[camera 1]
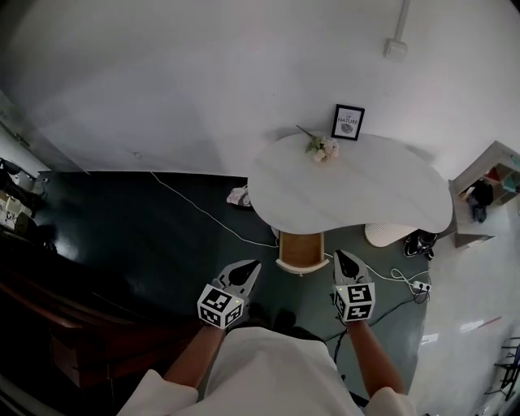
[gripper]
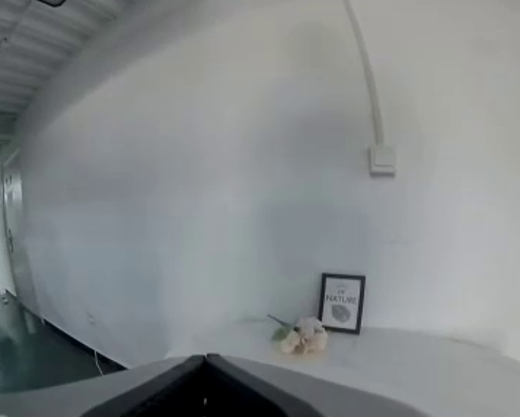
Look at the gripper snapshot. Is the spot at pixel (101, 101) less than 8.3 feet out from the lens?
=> Yes.
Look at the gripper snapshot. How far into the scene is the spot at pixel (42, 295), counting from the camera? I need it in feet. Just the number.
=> 5
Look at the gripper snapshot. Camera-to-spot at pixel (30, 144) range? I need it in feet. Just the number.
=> 5
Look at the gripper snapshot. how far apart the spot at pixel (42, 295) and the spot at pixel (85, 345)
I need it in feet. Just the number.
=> 3
